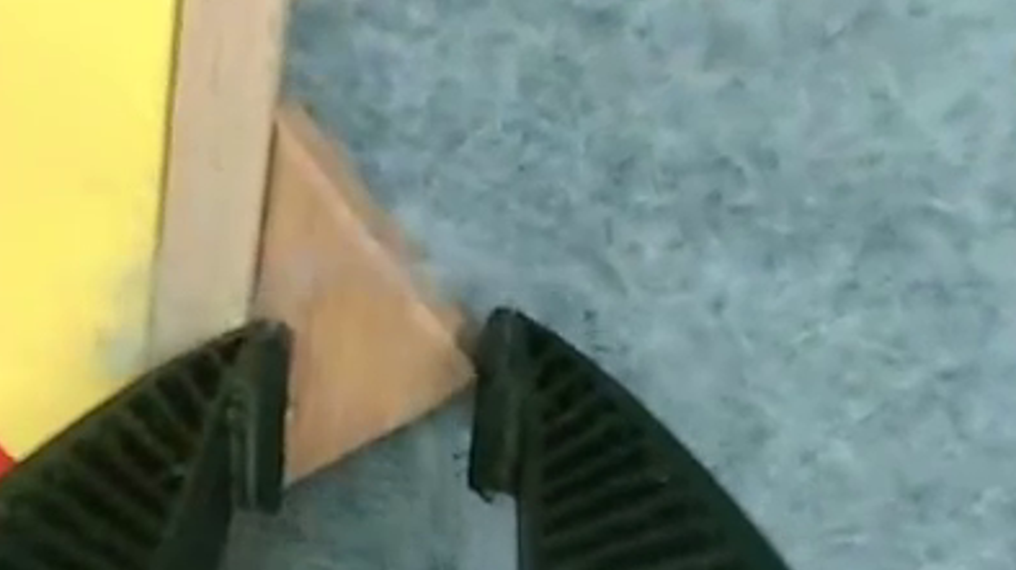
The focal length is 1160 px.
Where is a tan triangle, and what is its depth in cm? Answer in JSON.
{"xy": [341, 310], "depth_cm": 12.1}
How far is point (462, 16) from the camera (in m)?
0.113
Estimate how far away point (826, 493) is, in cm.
13.0
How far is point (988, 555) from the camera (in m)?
0.133
